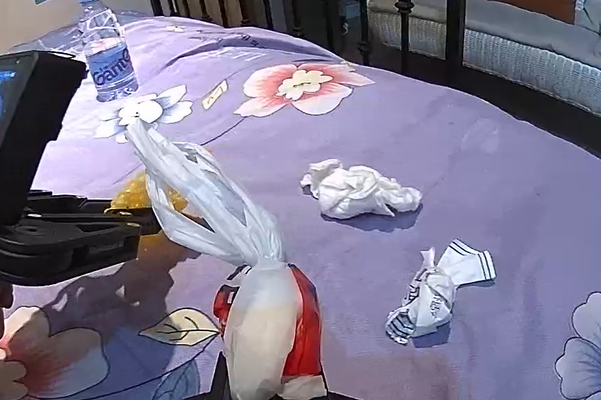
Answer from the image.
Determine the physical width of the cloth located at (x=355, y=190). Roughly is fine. 4 centimetres.
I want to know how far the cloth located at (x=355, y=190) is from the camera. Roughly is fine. 30 centimetres.
